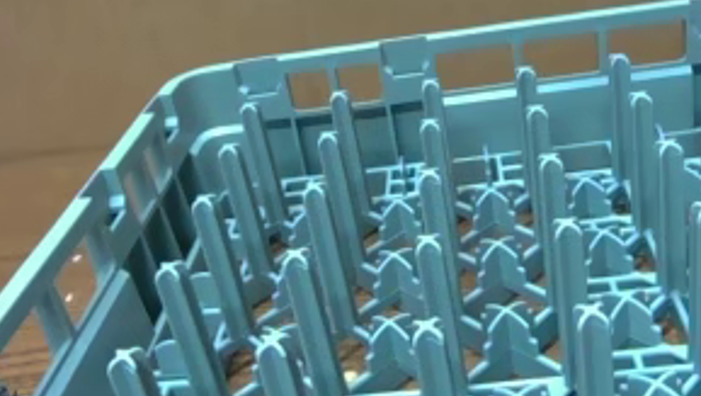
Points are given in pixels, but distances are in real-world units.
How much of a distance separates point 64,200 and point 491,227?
342 mm

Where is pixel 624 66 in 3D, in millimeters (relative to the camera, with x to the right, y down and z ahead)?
(162, -77, 450)

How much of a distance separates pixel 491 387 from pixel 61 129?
489 mm

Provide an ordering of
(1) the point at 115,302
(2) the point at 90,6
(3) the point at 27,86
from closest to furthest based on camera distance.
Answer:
(1) the point at 115,302 → (2) the point at 90,6 → (3) the point at 27,86

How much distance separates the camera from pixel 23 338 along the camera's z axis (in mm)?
459

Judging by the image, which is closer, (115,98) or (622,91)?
(622,91)

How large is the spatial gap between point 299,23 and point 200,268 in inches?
9.19

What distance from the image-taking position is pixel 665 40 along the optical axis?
522mm

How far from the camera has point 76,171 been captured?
66.5 centimetres

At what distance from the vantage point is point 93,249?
0.38 meters

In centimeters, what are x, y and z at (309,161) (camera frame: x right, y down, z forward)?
(-2.6, -2.4, 51.1)

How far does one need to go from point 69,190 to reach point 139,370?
39.5 centimetres

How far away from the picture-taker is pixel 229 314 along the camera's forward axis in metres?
0.40

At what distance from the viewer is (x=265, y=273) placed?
452 millimetres

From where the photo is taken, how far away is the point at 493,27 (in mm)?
471

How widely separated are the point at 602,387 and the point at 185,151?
29.8cm

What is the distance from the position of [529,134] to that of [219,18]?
29.0 cm

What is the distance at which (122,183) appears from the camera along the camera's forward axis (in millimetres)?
399

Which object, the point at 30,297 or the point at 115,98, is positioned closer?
the point at 30,297

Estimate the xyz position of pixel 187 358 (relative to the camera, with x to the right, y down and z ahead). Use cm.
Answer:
(-6.9, 6.8, 34.8)

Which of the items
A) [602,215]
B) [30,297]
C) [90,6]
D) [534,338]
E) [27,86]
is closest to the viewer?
[30,297]

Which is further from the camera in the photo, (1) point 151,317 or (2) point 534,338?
(1) point 151,317

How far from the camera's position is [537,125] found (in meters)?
0.43
